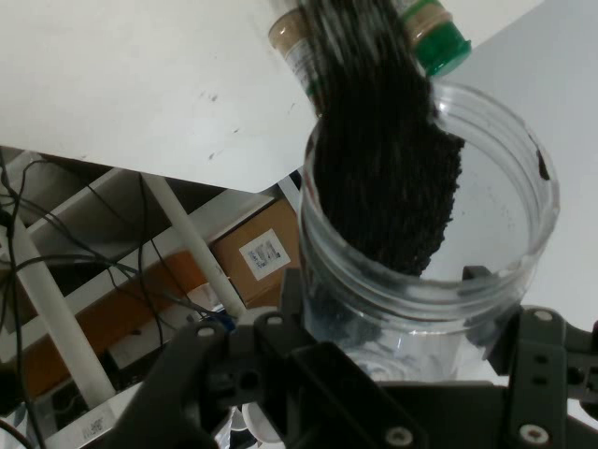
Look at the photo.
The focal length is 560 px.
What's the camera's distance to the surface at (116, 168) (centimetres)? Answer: 130.7
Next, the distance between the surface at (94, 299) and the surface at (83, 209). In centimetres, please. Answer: 22.1
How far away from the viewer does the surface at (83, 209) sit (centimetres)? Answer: 133.7
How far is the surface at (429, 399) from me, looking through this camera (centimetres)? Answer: 11.2
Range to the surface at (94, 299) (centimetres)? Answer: 127.1
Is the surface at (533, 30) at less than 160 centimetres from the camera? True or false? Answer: true
